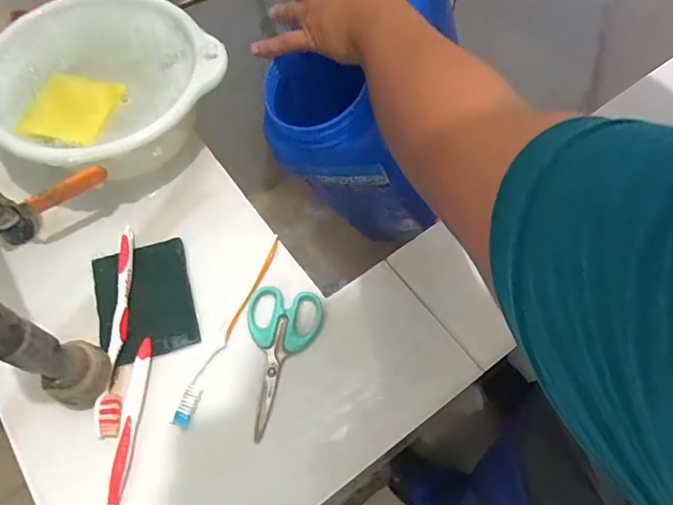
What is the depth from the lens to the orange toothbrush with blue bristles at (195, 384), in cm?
42.1
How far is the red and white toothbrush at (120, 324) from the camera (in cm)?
41.4
